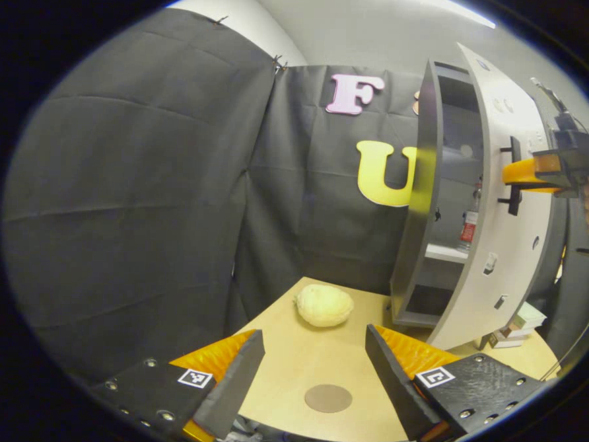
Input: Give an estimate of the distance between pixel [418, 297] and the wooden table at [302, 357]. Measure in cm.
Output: 43.1 cm
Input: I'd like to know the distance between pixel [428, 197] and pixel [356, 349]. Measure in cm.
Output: 51.4 cm
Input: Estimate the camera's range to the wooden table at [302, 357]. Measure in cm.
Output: 45.4 cm
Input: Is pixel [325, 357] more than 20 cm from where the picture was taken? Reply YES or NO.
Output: YES
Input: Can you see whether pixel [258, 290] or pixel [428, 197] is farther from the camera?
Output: pixel [258, 290]
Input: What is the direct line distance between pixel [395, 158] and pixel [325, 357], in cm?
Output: 89.3 cm
